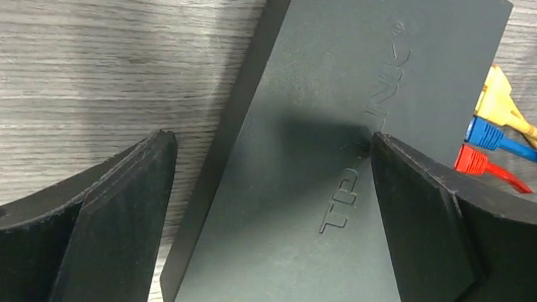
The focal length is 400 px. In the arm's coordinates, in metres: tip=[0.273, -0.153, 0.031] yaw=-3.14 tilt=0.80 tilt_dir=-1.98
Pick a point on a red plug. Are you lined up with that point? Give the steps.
Red plug: at (473, 162)
Going straight down, the gripper lands at: (272, 143)
Error right in the image ≈ 0.100 m
Error up in the image ≈ -0.019 m
Image right, in the arm's axes = (cos(yaw), sin(yaw)) = (cos(-3.14), sin(-3.14)) = (-1.000, -0.002)
Image up, in the arm's axes = (-sin(yaw), cos(yaw)) = (0.002, -1.000)
Move = error right * image right + error up * image up = 0.100 * (-1.000, -0.002) + (-0.019) * (0.002, -1.000) = (-0.100, 0.019) m
Target = tip + move = (0.273, -0.153) + (-0.100, 0.019) = (0.173, -0.134) m
Distance to move = sqrt((-0.100)^2 + 0.019^2) = 0.102 m
Lined up (within 0.02 m)? 0.102 >= 0.02, so no
